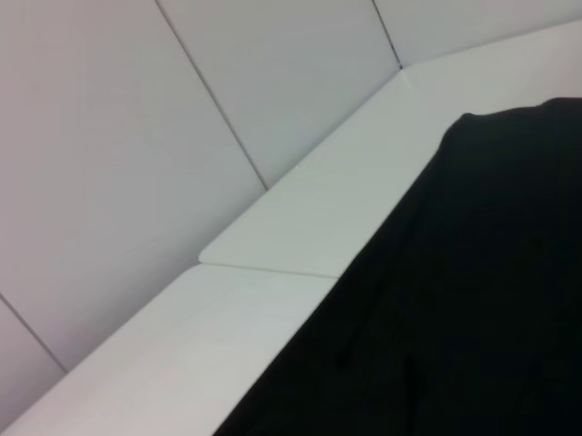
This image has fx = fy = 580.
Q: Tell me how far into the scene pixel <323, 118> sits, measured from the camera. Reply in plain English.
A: 39.2in or so.
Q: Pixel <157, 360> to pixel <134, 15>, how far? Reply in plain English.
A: About 17.8in.
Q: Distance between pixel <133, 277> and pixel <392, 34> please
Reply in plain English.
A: Approximately 24.7in.
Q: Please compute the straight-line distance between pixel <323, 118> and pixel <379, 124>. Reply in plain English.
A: Around 4.7in.
